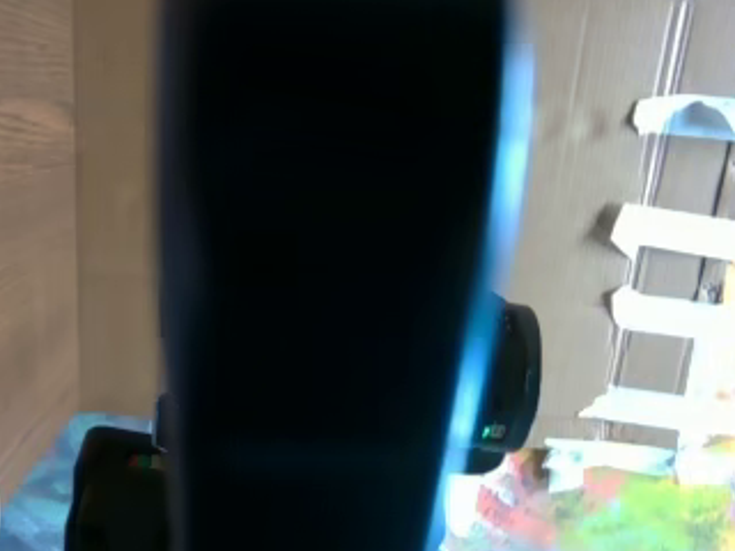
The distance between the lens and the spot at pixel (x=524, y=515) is 1156 mm.
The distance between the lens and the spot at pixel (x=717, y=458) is 1151 mm.
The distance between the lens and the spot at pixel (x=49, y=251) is 862 mm.
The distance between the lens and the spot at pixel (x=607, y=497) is 1155 mm.
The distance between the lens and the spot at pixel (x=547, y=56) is 998 mm.
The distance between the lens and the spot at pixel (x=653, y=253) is 1066 mm.
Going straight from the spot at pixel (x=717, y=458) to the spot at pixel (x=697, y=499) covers 70 mm.
